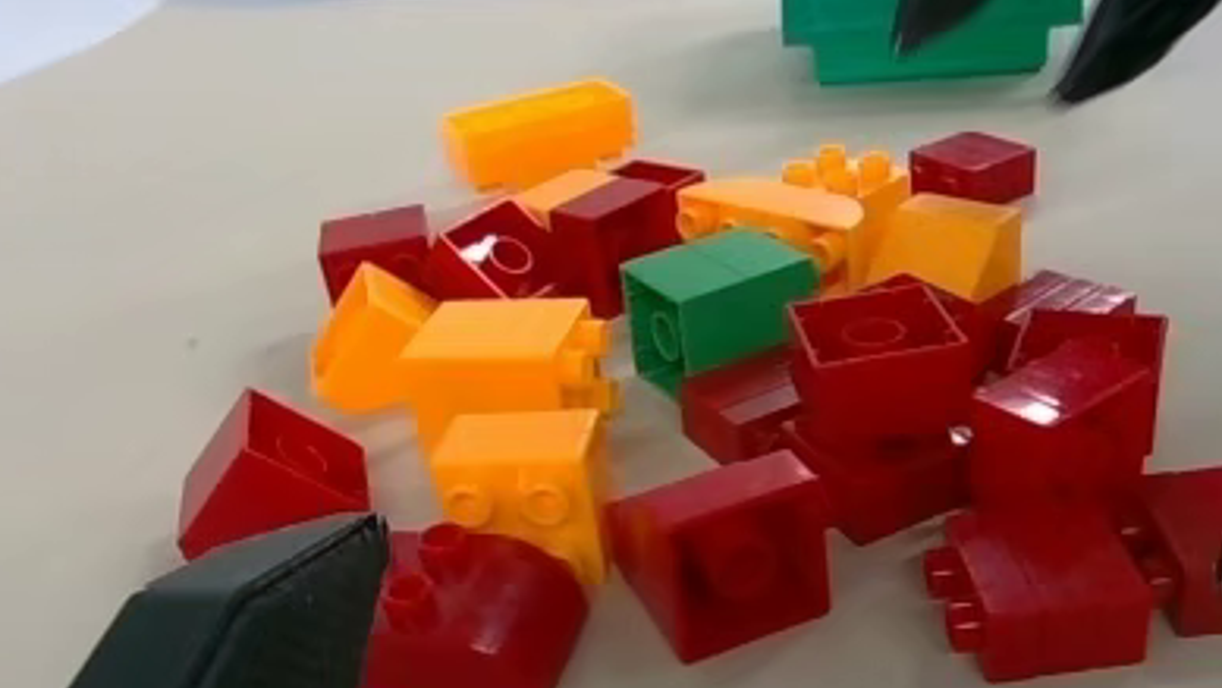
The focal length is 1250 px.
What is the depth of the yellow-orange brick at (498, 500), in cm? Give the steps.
Physical size ≈ 3.1 cm
Edge pixels: (440, 504), (606, 495)
Size in pixels = √((606 - 440)² + (504 - 495)²) = 166 px
Depth = focal length · physical size / size in pixels = 1250 · 3.1 / 166 = 23.3 cm
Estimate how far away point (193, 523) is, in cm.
24.7
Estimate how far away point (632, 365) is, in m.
0.322
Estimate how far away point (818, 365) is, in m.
0.234
